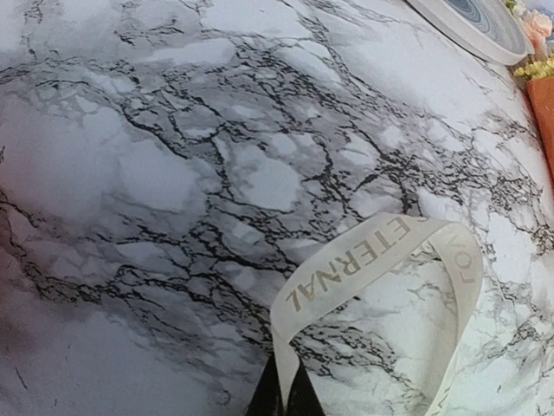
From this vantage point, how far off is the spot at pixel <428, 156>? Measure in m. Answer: about 0.139m
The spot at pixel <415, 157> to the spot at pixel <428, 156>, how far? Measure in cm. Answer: about 1.0cm
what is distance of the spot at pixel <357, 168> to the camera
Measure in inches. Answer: about 4.9in
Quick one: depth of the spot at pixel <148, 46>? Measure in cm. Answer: about 11.3cm
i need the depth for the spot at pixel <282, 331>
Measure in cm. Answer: about 10.1cm
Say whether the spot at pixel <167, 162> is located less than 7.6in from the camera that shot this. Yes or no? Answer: yes
